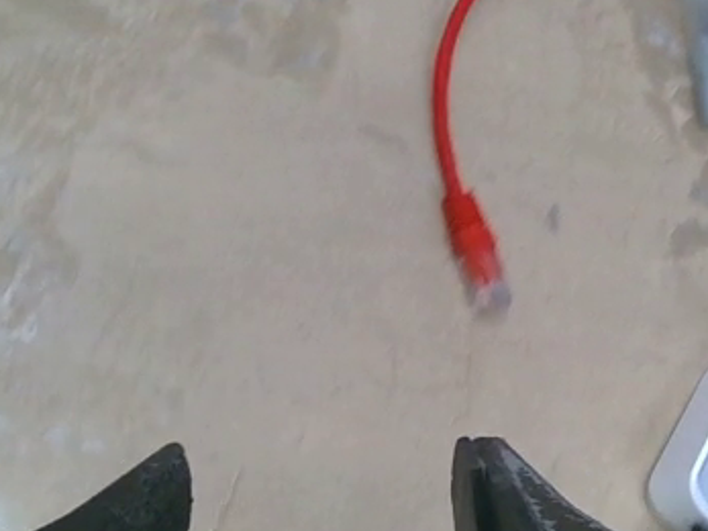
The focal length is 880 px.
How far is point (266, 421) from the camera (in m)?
0.267
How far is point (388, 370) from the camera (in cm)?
28.6
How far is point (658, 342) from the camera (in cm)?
32.8
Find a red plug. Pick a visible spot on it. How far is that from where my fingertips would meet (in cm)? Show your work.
Where the fingertips would meet: pixel (335, 452), depth: about 14.8 cm
Red plug: pixel (468, 229), depth: about 29.9 cm
Forward = object depth - fingertip depth = 29.9 - 14.8 = 15.1 cm
Right of the fingertips: about 3.7 cm
Down from the fingertips: about -5.1 cm
Straight-line distance = sqrt(forward^2 + right^2 + down^2) = sqrt(15.1^2 + 3.7^2 + (-5.1)^2) = 16.4 cm
